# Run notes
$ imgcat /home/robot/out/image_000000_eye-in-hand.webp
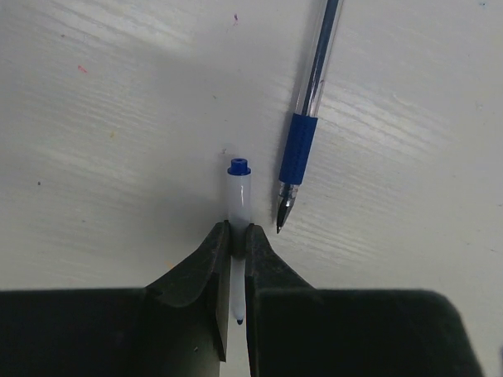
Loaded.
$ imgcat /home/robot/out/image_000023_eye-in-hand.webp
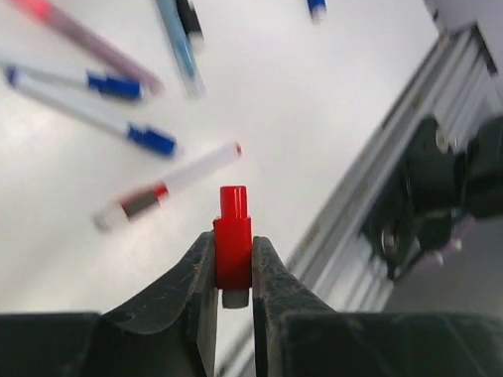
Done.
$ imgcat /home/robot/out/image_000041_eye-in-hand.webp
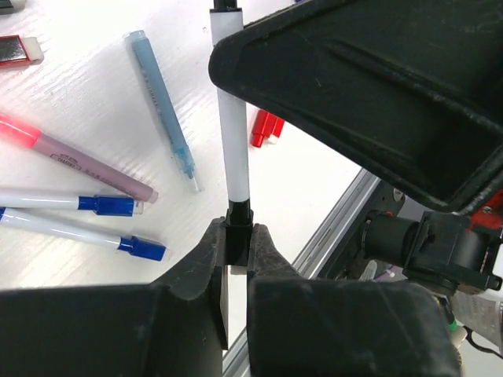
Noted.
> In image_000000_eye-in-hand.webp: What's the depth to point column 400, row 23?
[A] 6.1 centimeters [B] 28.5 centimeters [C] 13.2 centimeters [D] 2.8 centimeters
C
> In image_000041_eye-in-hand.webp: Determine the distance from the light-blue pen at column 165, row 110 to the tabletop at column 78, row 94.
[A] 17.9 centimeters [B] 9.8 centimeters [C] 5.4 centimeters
C
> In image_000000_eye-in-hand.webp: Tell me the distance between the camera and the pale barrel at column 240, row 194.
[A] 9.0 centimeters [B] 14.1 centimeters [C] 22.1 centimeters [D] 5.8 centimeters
B
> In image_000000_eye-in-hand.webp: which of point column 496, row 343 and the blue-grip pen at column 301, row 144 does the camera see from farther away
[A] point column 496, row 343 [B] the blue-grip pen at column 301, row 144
A
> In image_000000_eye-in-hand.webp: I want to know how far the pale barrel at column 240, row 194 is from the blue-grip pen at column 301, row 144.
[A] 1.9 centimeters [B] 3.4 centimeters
B
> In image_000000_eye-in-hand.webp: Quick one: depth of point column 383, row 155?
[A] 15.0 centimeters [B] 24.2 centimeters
A
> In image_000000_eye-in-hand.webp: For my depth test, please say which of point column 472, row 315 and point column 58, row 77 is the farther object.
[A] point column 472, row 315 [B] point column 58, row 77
A
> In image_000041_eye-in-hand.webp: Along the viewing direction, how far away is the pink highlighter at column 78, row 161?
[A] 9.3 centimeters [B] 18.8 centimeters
B
